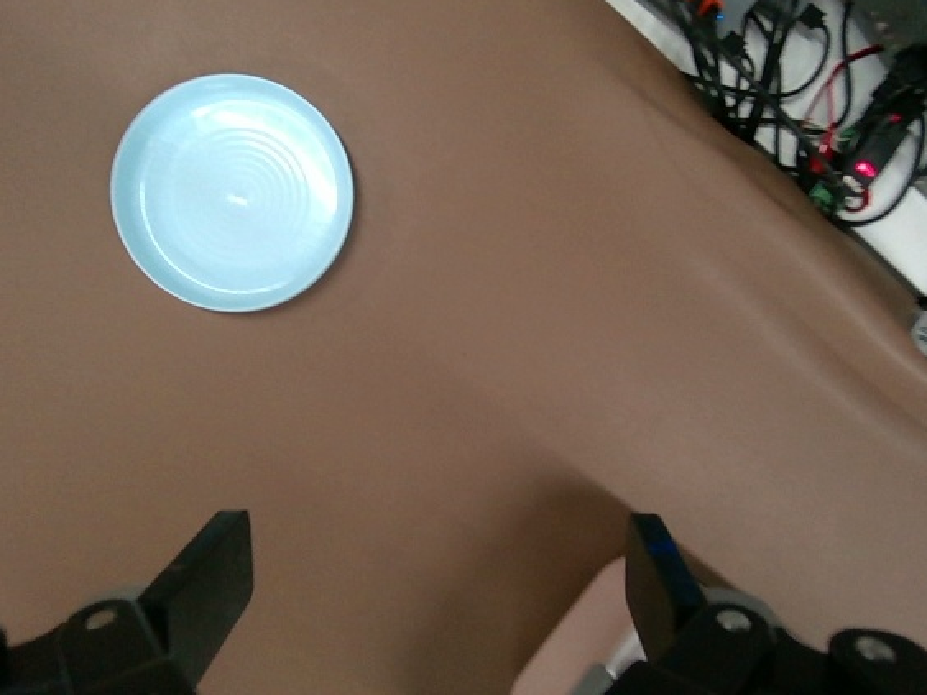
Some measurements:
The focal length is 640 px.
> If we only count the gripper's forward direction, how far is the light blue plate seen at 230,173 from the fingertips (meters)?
0.358 m
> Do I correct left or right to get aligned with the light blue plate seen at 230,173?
left
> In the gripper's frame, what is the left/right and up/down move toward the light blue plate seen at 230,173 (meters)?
left: 0.189 m; up: 0.139 m
